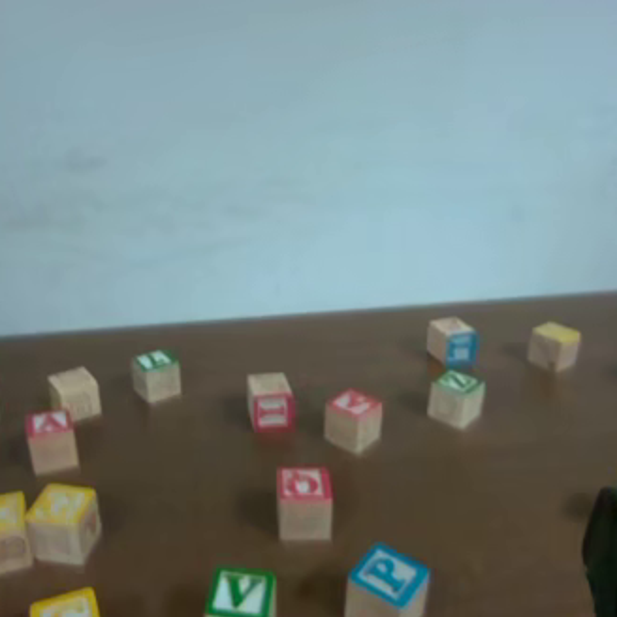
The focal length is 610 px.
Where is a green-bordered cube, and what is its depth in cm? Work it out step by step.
Location: (239, 610)
Edges: (205, 613), (275, 613)
Apparent size = 275 - 205 = 70 px
Actual size ≈ 3.2 cm
Depth = focal length × actual size / apparent size = 610 × 3.2 / 70 = 27.9 cm
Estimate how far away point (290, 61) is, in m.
0.556
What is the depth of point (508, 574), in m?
0.338
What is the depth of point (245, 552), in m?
0.356
